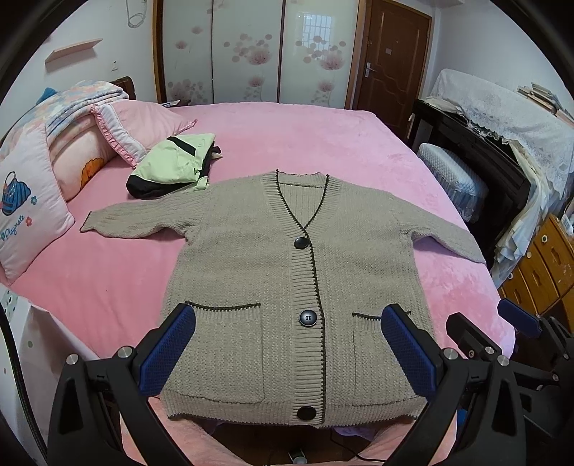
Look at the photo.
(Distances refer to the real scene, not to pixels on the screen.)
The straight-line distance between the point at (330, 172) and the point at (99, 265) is 715 mm.
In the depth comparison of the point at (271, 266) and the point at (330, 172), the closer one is the point at (271, 266).
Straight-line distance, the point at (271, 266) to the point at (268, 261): 13 mm.
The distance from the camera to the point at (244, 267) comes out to 417 mm.
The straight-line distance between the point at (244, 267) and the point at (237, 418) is 278 mm.
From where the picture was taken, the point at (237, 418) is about 257 mm away.
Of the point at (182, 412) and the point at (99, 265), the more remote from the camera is the point at (99, 265).
